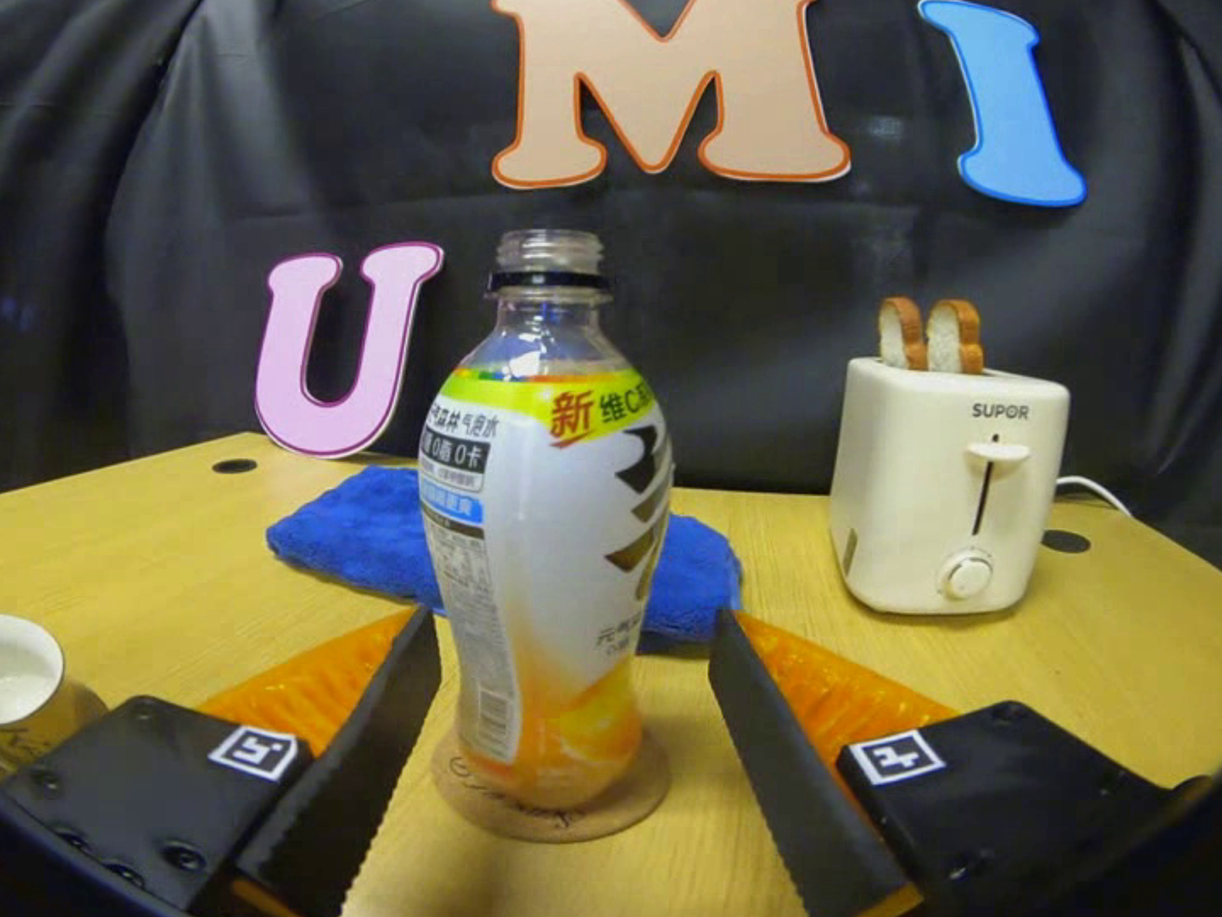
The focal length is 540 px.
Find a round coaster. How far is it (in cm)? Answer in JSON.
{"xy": [462, 797], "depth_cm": 13.4}
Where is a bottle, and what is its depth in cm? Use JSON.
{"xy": [545, 440], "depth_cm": 10.0}
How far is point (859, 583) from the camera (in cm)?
26.0
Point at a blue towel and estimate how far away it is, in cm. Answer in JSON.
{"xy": [350, 537], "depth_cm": 30.1}
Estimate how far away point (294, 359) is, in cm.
61.9
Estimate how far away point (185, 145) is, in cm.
58.8
